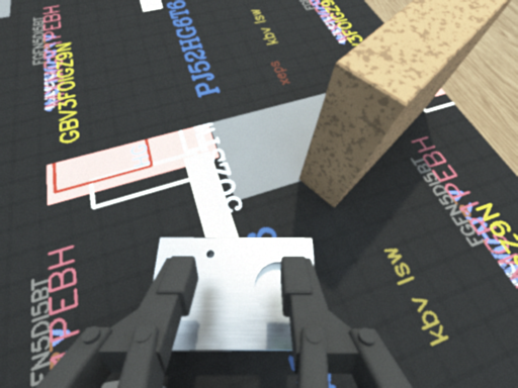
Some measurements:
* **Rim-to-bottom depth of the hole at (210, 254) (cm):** 0.9
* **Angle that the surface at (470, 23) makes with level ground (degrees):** 0
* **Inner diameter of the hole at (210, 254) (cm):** 0.5
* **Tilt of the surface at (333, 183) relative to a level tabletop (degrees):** 90
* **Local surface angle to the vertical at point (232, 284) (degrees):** 90
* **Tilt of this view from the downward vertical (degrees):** 26
